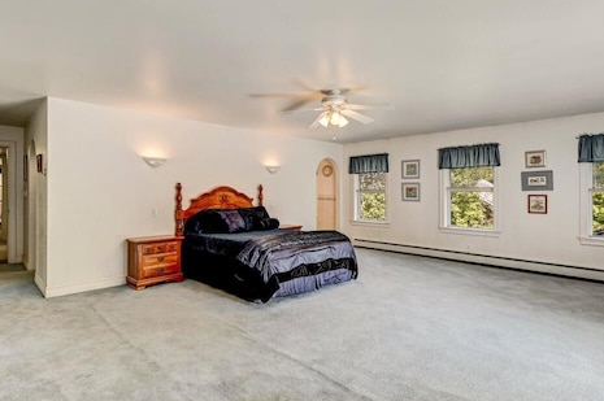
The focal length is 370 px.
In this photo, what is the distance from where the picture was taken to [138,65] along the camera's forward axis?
130 inches

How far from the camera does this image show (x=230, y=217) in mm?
5805

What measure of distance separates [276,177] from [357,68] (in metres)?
4.03

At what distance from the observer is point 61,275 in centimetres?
447

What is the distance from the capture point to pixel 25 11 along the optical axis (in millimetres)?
2248

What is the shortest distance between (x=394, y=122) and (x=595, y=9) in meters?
3.76

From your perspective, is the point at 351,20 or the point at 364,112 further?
the point at 364,112

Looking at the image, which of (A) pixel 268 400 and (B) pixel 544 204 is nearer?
(A) pixel 268 400

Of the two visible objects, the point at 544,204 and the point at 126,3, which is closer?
the point at 126,3

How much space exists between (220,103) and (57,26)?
2291 mm

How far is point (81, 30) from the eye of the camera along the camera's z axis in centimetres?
255

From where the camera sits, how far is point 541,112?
555 centimetres

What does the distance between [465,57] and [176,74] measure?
2661 millimetres

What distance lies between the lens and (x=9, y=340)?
3.10m

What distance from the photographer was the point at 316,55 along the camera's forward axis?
310 cm

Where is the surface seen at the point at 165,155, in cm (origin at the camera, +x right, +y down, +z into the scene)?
(-207, -69, 550)

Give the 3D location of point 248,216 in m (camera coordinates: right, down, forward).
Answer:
(-0.90, 0.25, 6.19)

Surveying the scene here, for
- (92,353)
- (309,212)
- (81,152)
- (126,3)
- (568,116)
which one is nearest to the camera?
(126,3)

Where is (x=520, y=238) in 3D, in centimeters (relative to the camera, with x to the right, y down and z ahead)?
(359, 61, 645)

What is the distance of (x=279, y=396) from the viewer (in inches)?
94.3

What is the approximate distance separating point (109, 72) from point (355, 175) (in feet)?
20.4

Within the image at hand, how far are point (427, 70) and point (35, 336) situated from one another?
432 centimetres

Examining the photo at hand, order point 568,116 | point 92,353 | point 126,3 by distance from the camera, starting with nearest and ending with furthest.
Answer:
point 126,3
point 92,353
point 568,116
